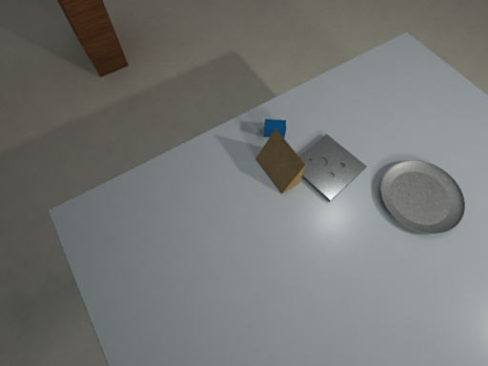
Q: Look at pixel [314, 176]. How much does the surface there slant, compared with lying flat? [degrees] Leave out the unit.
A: 1
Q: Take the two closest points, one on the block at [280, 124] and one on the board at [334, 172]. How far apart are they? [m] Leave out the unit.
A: 0.07
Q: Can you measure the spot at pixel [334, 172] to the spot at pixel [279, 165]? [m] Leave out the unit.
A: 0.14
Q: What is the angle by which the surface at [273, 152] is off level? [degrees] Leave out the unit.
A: 59
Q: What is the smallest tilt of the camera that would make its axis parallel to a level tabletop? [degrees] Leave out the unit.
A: 62
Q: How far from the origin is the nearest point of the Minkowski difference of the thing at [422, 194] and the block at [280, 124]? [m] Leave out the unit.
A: 0.27
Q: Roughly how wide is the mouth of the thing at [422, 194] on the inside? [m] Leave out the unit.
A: 0.20
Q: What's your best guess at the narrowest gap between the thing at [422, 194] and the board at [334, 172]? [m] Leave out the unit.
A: 0.05
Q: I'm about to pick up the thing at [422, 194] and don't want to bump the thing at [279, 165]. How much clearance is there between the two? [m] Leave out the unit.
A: 0.20
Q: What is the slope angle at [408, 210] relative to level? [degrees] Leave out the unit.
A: 0
